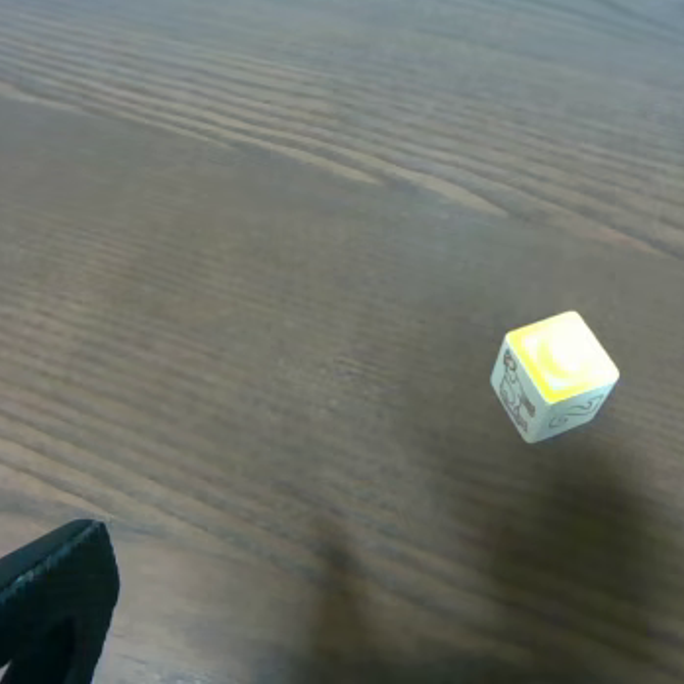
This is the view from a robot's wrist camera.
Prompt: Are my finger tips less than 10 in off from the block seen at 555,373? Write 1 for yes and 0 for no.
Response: 1

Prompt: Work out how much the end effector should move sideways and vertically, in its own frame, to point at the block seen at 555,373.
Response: 2.0 in to the right; 1.2 in down

